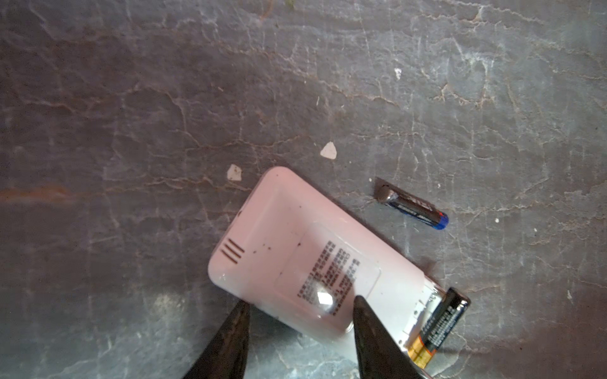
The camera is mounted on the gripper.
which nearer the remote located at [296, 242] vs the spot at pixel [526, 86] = remote located at [296, 242]
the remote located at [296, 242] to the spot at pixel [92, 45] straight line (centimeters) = 11.1
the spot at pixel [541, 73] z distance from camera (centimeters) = 15.1
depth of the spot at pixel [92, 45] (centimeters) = 8.5
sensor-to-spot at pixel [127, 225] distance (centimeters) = 8.9
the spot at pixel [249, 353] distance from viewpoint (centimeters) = 10.2
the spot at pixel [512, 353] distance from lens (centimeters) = 14.8
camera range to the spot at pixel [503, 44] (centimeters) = 14.1
